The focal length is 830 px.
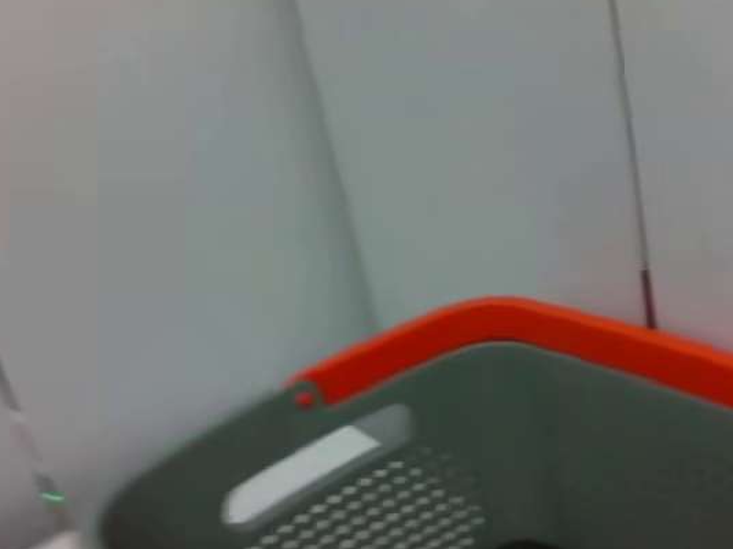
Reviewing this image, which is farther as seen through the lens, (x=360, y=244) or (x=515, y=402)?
(x=360, y=244)

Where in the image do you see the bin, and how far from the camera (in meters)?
[470,409], 0.476 meters

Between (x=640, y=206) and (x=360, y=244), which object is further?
(x=360, y=244)

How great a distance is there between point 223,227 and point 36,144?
6.62 inches

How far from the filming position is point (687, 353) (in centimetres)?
38.8

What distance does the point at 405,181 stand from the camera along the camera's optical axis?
669 millimetres

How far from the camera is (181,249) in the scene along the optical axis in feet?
2.408

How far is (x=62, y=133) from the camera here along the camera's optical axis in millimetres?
666

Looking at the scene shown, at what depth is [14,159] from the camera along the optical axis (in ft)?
2.143

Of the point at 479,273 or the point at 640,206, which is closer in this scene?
the point at 640,206

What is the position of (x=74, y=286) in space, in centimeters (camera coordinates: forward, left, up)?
(69.5, 24.2, -1.0)

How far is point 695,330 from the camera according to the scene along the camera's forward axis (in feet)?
1.397

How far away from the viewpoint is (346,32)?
0.651 m

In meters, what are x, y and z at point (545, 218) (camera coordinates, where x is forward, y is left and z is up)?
(0.511, -0.110, 0.034)

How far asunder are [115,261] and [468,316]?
1.183 feet

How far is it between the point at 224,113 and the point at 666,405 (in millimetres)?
466

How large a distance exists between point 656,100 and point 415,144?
0.847 feet

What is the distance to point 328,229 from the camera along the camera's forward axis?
0.799 m
